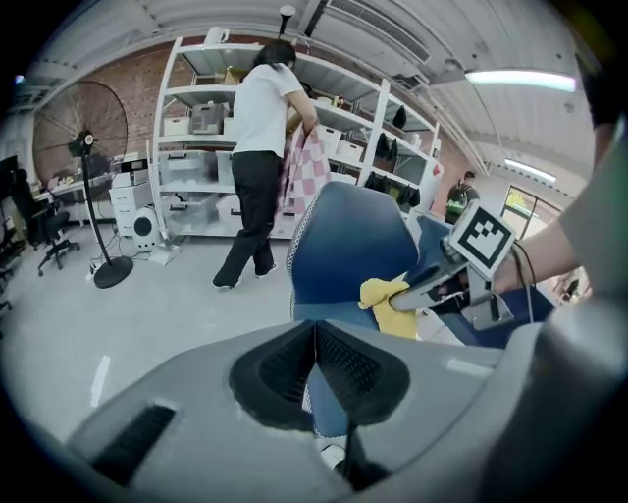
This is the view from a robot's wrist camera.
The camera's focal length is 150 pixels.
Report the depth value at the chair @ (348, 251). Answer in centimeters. 42.3 cm
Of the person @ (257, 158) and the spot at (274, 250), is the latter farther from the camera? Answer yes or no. Yes
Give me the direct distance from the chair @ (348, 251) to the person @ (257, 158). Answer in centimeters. 58.5 cm
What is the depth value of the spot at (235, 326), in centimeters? 76.1 cm
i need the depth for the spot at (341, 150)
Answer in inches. 51.1 in
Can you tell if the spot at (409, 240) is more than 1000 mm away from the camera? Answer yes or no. No
